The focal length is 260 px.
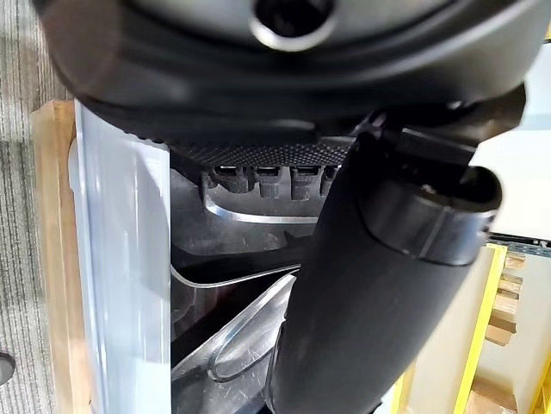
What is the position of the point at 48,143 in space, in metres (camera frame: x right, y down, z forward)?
(-0.387, -0.122, 0.419)

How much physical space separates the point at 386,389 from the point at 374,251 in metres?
0.06

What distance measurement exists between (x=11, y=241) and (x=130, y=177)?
1.564 feet

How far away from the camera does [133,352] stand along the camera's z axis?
140mm

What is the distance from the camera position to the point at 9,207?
407 millimetres

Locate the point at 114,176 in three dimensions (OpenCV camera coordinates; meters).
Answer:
(-0.080, -0.019, 0.120)

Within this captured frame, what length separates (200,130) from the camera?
2.44 inches

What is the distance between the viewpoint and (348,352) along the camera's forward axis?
0.278ft

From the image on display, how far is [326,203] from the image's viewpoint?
8.4cm

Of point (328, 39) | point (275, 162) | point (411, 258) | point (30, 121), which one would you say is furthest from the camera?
point (30, 121)

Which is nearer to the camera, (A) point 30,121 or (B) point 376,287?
(B) point 376,287

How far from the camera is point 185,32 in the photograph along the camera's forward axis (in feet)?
0.14

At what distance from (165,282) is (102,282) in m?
0.03

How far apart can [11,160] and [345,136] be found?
0.56m

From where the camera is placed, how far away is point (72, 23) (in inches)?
1.71

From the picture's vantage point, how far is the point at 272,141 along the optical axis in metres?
0.07

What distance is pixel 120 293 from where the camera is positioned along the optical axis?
13.2cm

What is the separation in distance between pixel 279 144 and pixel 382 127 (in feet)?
0.09

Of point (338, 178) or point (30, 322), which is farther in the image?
point (30, 322)

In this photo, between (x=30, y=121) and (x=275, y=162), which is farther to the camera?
(x=30, y=121)

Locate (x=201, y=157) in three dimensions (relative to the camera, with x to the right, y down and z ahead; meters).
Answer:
(-0.029, -0.021, 0.089)

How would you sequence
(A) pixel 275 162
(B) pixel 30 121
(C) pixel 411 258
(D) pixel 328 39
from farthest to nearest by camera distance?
1. (B) pixel 30 121
2. (A) pixel 275 162
3. (C) pixel 411 258
4. (D) pixel 328 39
